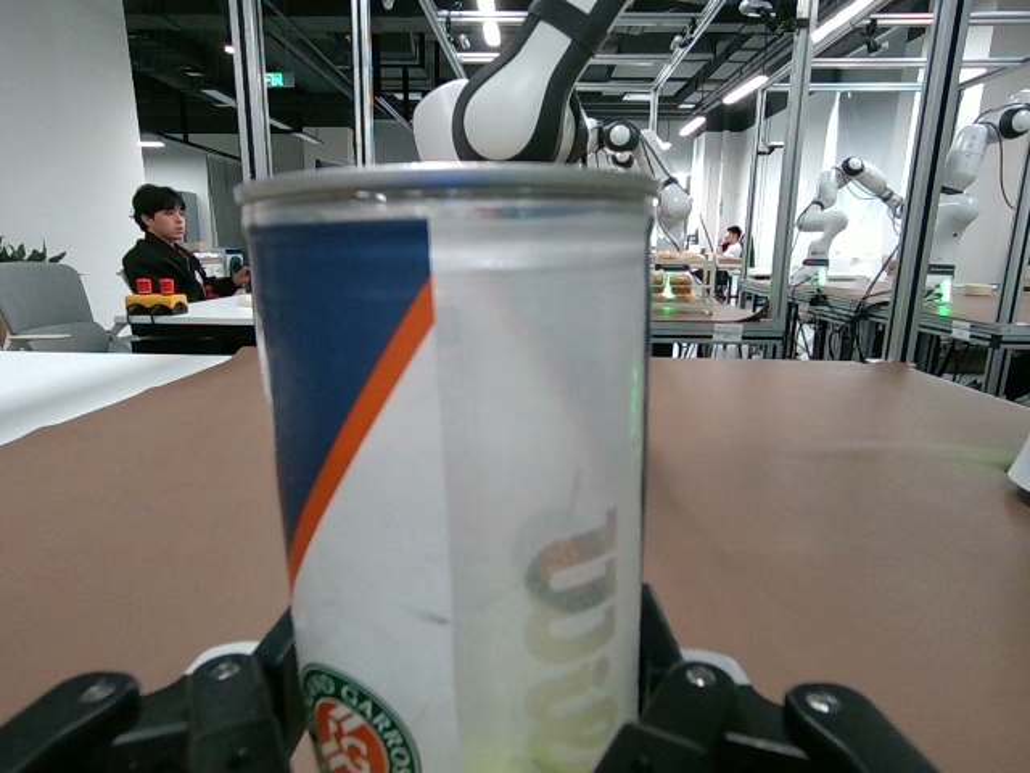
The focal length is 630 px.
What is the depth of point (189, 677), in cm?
11.1
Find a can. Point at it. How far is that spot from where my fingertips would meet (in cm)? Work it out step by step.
Where the fingertips would meet: pixel (480, 629), depth ≈ 16.4 cm
Can: pixel (453, 310), depth ≈ 8.3 cm
Ahead = object depth − fingertip depth = 8.3 − 16.4 = -8.1 cm
Right of the fingertips ≈ 0.1 cm
Down from the fingertips ≈ -7.3 cm
Straight-line distance = √(ahead² + right² + down²) = √((-8.1)² + 0.1² + (-7.3)²) = 10.9 cm
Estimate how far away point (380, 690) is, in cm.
9.7
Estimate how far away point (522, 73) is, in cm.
57.3
